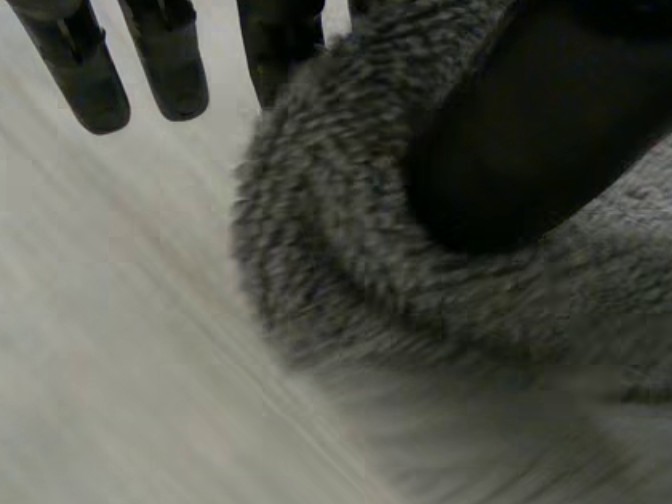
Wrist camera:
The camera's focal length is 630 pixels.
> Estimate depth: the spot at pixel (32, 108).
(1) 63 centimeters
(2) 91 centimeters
(1) 63 centimeters
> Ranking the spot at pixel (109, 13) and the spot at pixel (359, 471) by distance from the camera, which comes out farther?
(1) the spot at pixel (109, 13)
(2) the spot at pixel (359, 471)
(1) the spot at pixel (109, 13)
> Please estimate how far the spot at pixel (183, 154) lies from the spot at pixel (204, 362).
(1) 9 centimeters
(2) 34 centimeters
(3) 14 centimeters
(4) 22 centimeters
(4) 22 centimeters
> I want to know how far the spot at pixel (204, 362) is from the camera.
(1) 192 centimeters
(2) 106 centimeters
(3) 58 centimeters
(3) 58 centimeters
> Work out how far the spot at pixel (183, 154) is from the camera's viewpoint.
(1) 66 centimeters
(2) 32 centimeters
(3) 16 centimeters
(1) 66 centimeters
